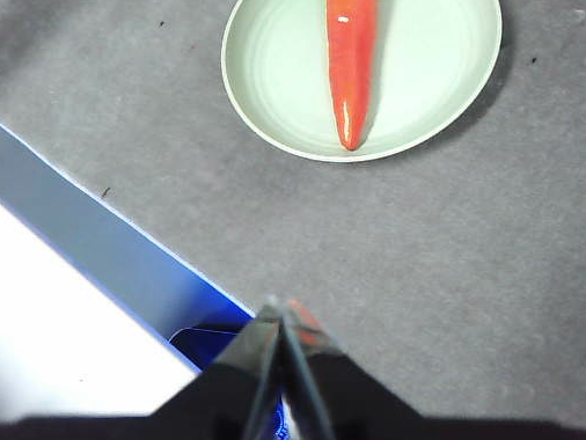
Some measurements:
Q: Point to a plate, then give the depth in cm.
A: (429,52), 38.1 cm
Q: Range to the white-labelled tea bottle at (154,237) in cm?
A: The camera can't see the white-labelled tea bottle from here.
Q: What is the depth value of the surface at (167,102) in cm?
A: 42.4 cm
